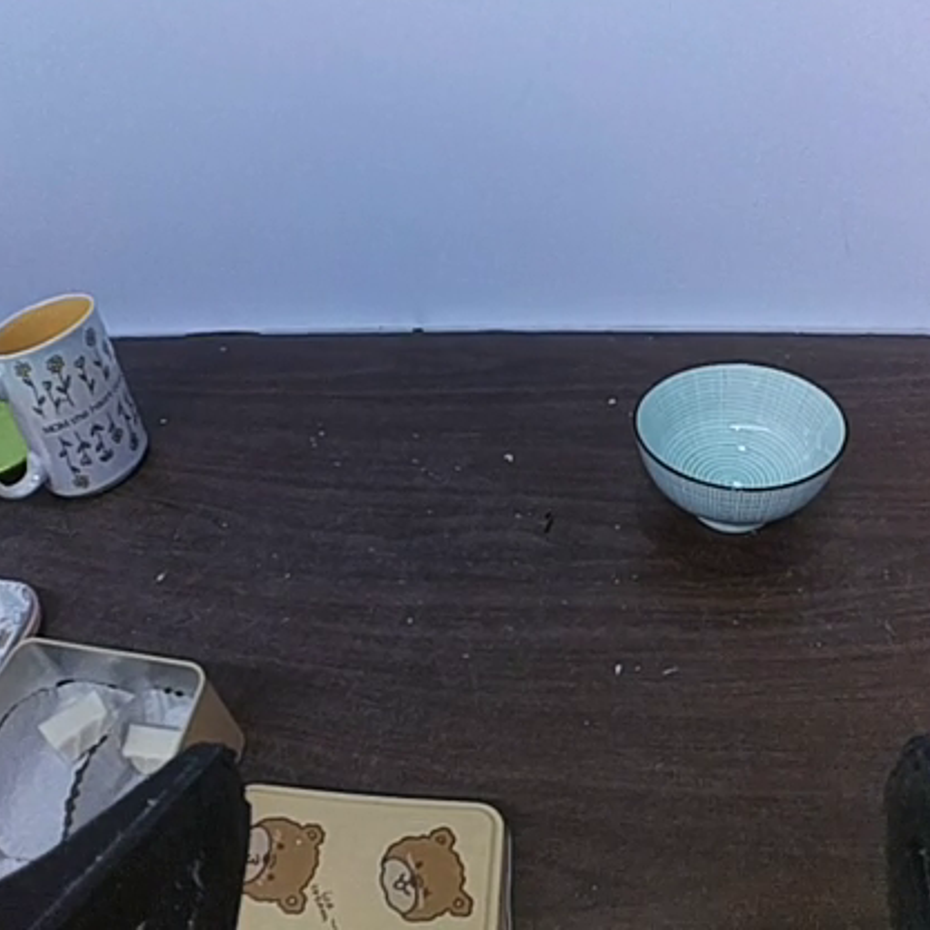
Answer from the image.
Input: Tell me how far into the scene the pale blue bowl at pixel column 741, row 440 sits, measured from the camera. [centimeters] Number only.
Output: 42.0
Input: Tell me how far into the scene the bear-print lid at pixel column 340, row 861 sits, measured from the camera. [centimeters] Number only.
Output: 24.2
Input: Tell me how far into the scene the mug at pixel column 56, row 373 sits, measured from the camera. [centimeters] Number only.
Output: 40.6
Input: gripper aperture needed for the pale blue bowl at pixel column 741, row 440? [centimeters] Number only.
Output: 10.5
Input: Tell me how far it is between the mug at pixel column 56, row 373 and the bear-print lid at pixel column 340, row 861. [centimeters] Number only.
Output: 34.0
